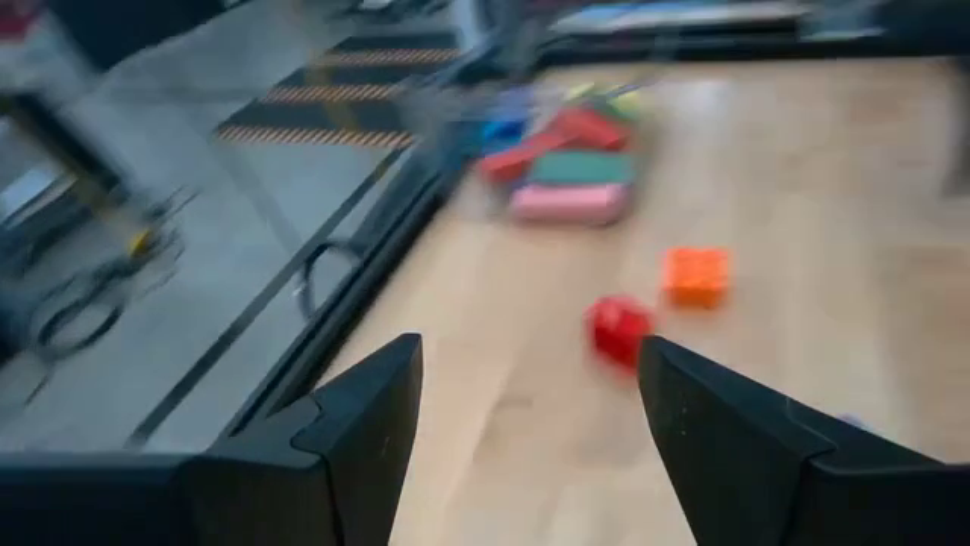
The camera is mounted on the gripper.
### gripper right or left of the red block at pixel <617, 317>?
left

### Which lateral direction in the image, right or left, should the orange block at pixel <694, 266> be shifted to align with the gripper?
left

